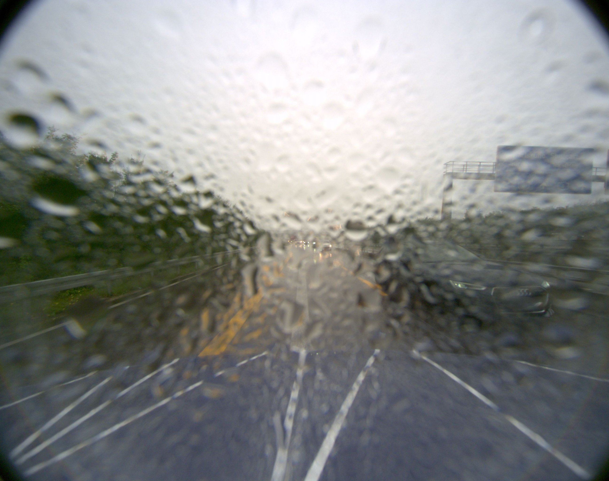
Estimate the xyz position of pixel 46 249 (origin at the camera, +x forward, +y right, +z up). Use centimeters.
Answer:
(793, -961, -24)

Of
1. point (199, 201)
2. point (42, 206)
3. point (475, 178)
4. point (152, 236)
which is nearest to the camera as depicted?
point (42, 206)

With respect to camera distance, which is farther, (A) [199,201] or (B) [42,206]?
(A) [199,201]

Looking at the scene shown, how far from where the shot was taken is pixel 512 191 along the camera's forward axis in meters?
20.1

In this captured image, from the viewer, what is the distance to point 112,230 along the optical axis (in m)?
10.7

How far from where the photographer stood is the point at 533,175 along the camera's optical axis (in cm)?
2000

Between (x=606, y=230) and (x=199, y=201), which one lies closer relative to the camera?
(x=199, y=201)

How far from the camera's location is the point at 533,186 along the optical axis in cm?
2009

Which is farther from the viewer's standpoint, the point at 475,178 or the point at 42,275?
the point at 475,178

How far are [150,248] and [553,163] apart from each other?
34.2 m

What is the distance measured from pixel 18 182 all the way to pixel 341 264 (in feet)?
47.5

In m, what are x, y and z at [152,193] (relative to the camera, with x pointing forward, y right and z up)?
(14.24, -10.23, 3.27)

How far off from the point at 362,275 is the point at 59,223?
13.1 meters

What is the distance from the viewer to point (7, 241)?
733cm

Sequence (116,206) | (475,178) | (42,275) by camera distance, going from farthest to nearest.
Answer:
(475,178) → (116,206) → (42,275)

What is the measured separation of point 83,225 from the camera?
9312 mm

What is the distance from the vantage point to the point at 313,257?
2029cm

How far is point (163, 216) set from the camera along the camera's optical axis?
1536cm

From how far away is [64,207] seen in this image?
8.40 metres

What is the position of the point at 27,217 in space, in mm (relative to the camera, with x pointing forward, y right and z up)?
(7374, -9603, 878)

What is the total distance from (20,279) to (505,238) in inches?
2239

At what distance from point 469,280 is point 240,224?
35.3 m

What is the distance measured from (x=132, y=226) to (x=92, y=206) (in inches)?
80.6
